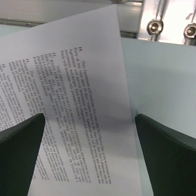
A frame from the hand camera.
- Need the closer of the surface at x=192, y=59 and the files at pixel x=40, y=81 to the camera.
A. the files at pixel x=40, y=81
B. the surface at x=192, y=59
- B
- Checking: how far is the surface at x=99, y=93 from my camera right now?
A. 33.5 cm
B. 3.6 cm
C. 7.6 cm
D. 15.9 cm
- D
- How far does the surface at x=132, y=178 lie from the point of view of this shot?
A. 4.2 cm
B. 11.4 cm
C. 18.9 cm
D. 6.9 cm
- C
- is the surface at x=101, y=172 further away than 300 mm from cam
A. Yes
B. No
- B
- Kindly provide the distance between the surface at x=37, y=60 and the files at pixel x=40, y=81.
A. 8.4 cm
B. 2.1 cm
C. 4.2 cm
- B
